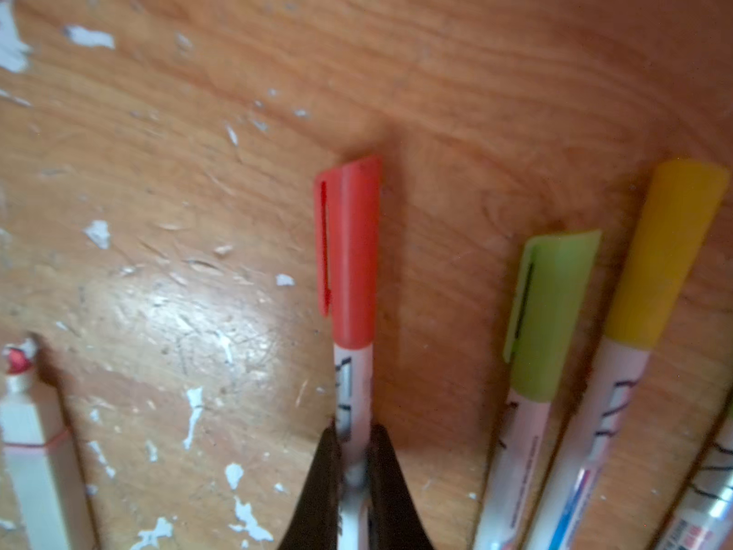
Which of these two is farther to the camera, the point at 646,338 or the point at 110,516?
the point at 110,516

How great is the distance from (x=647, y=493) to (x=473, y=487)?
0.056 m

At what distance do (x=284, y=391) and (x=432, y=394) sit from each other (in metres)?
0.045

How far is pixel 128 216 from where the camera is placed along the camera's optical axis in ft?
0.257

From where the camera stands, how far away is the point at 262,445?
99 mm

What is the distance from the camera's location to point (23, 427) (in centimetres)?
8.6

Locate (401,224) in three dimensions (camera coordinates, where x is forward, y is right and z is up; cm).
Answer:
(8.1, 0.9, 1.3)

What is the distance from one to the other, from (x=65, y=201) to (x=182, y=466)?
83 millimetres

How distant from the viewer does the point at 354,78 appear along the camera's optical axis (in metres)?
0.071

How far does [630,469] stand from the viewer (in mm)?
103

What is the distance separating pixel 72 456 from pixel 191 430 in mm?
40

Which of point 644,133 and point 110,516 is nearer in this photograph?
point 644,133

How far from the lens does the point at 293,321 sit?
0.088 m

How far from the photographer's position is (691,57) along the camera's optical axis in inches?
2.82

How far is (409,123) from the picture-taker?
74 mm

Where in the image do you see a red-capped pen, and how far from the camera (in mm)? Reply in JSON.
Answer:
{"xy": [349, 285], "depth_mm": 72}

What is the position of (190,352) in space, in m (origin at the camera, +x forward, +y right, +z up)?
(0.090, -0.052, -0.021)
